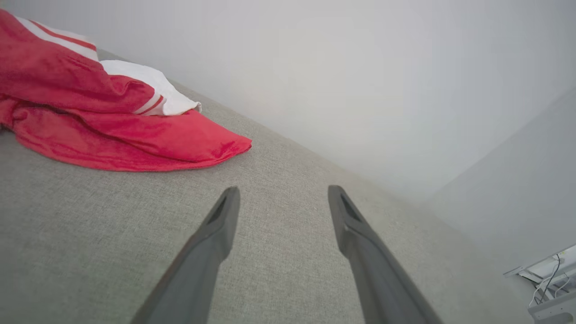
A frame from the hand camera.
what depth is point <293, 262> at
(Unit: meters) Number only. 0.216
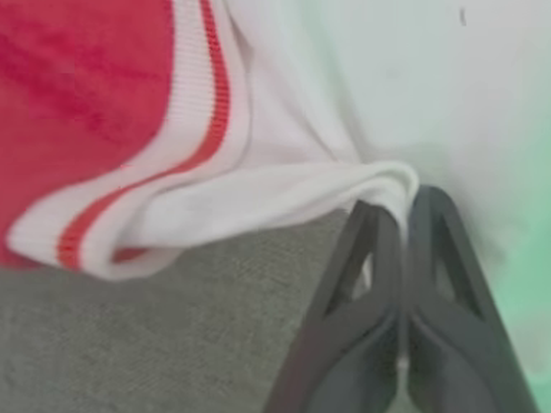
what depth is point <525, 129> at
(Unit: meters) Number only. 0.108
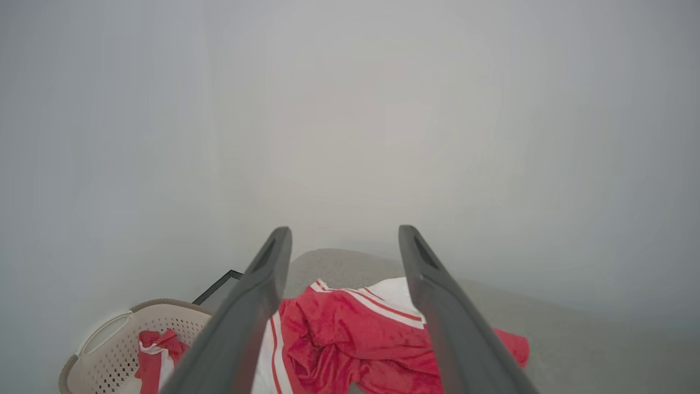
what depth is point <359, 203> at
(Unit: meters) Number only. 0.635
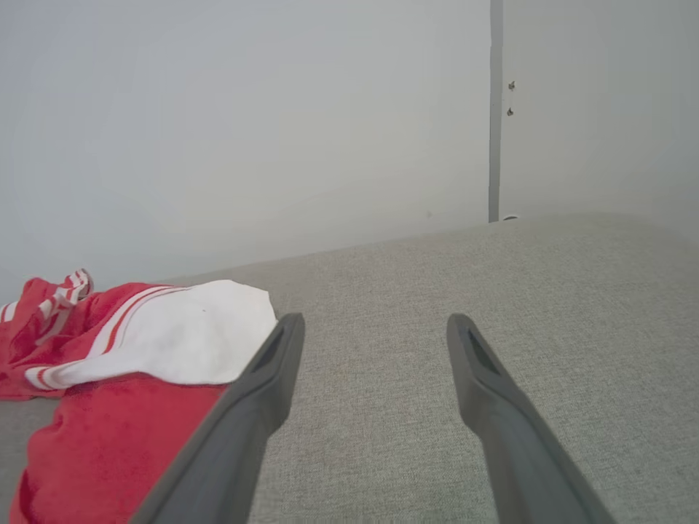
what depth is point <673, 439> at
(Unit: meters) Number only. 0.167
